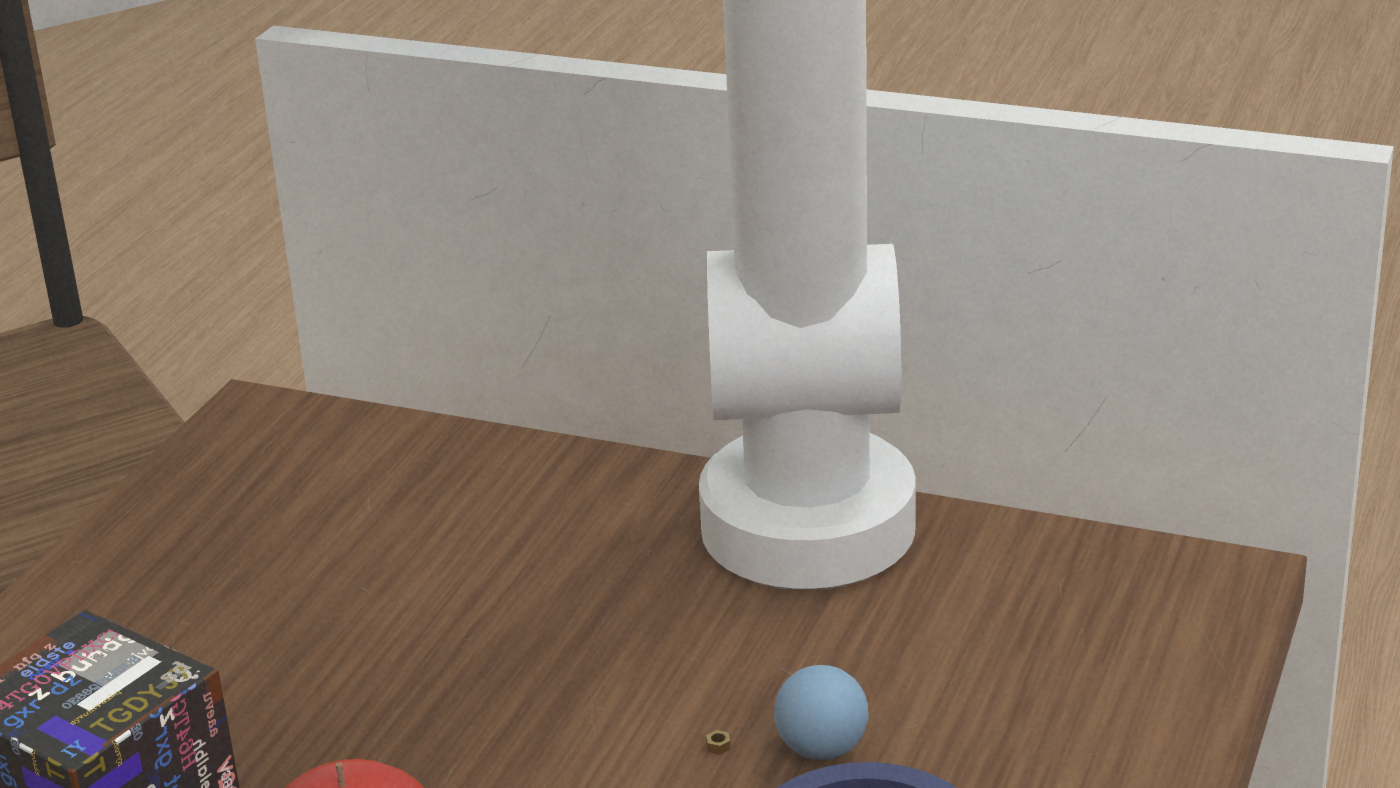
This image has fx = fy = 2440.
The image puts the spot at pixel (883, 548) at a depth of 114 cm.
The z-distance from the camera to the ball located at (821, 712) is 101 cm.
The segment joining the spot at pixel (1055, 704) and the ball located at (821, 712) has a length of 12 cm.
